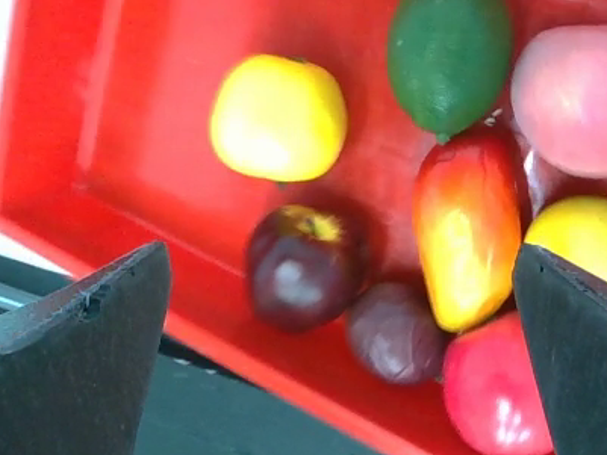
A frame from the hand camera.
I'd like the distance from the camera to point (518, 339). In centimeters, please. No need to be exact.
31 centimeters
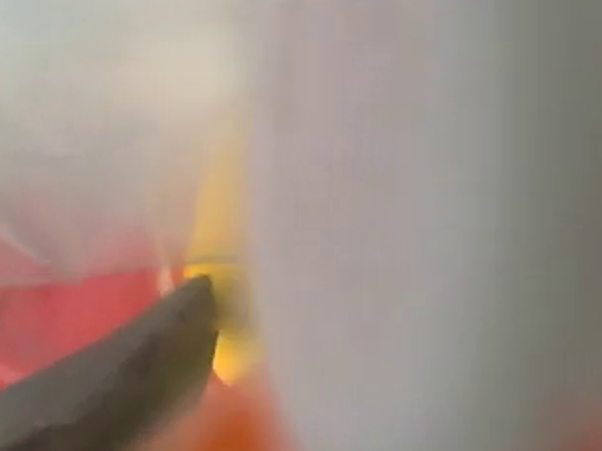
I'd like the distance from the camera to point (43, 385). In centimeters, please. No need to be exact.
9 centimeters
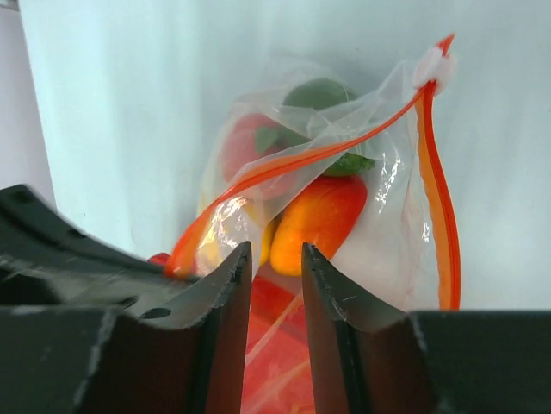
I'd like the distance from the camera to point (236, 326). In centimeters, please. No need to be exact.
9 centimeters
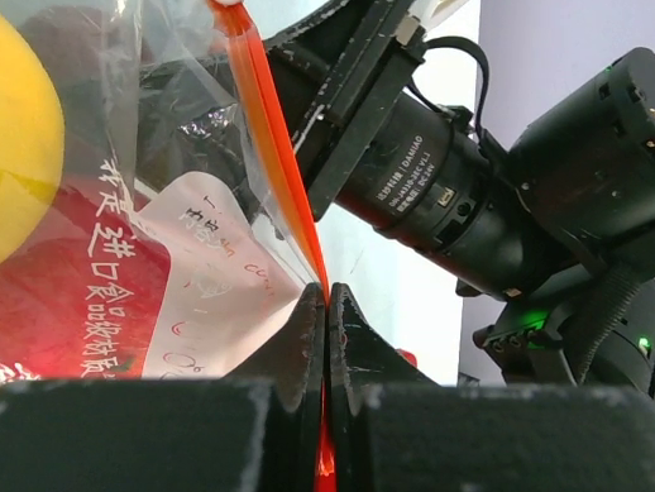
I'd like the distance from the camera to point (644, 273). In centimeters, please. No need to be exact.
18 centimeters
